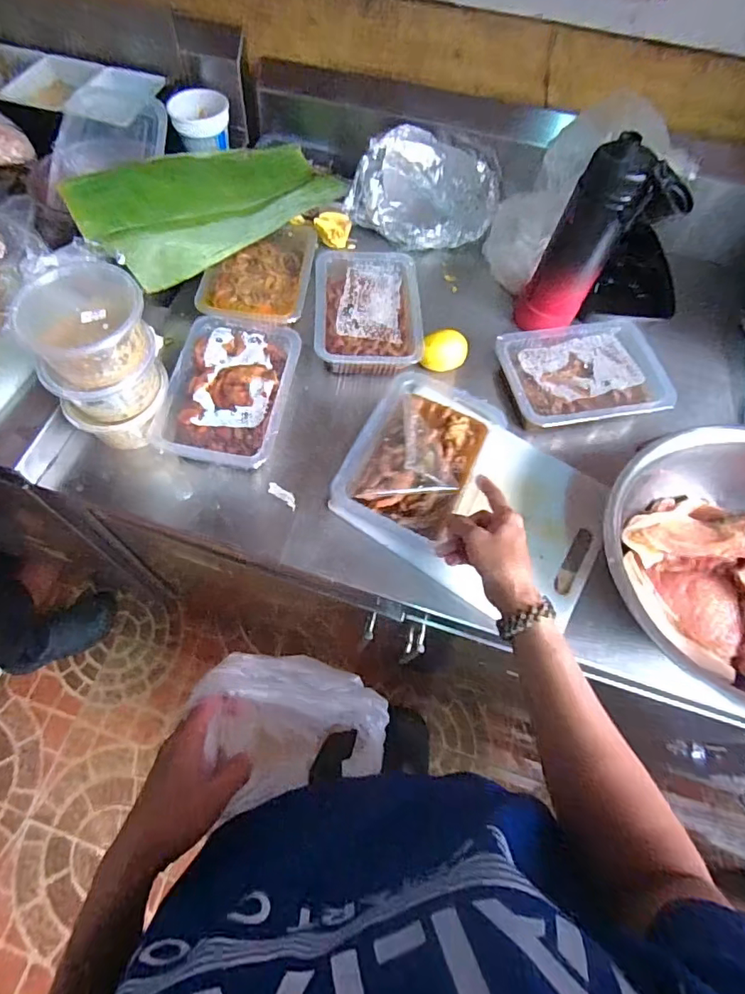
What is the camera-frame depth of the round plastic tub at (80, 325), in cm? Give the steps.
Opposite edges: (11, 326), (148, 327)
Real size across the view ≈ 13.3 cm
Size in the image = √((148 - 11)² + (327 - 326)²) = 137 px
Focal length ≈ 500 px
Distance = focal length · real size / size in the image = 500 · 13.3 / 137 = 48.5 cm
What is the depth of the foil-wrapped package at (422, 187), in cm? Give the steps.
Opposite edges: (344, 201), (499, 201)
Real size across the view ≈ 23.9 cm
Size in the image = 499 - 344 = 155 px
Distance = focal length · real size / size in the image = 500 · 23.9 / 155 = 77.1 cm
